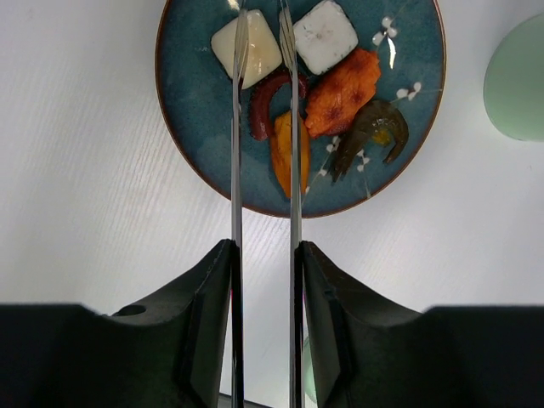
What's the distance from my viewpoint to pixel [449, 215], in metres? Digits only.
0.319
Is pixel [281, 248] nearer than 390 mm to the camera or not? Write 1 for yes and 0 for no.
1
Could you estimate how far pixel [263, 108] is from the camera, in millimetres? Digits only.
251
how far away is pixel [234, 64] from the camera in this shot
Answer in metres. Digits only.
0.230
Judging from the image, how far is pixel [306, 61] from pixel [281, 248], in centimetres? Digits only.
16.3
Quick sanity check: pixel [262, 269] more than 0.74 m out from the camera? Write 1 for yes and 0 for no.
0
